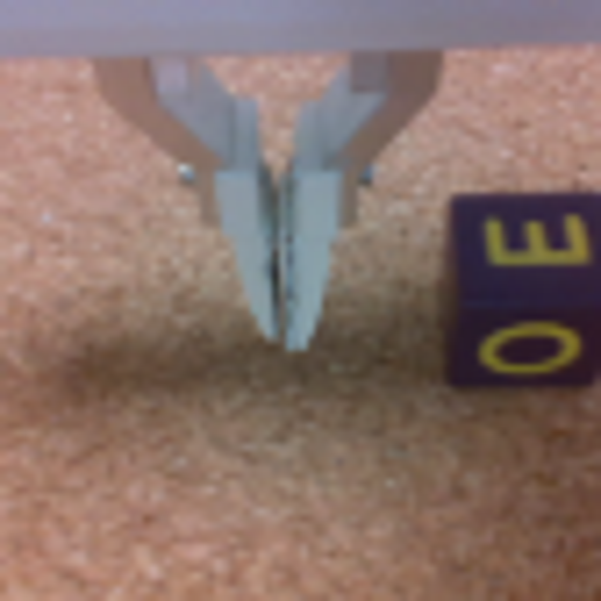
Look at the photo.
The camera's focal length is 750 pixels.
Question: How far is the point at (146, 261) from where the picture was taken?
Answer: roughly 0.221 metres

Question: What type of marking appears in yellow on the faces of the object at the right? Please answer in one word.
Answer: Letters

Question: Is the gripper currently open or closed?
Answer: The gripper is closed.

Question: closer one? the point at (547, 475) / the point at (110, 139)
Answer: the point at (547, 475)

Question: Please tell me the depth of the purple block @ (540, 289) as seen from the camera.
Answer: roughly 0.160 metres

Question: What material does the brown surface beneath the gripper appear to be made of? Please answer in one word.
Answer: Cork

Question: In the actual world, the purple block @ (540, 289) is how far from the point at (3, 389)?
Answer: roughly 0.135 metres

